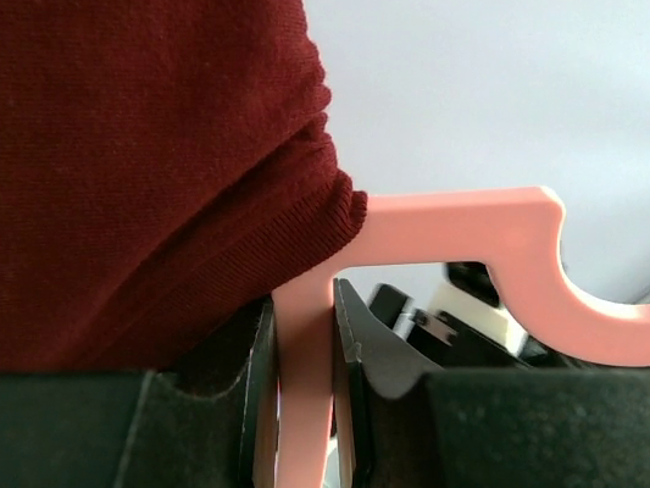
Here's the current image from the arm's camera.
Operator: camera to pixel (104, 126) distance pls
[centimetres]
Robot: 9.4 centimeters.
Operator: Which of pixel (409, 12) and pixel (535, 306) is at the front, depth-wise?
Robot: Pixel (535, 306).
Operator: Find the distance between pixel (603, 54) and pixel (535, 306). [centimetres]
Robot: 64.2 centimeters.
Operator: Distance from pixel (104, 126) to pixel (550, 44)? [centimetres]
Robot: 67.1 centimeters.
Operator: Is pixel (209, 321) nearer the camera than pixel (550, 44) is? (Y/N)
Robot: Y.
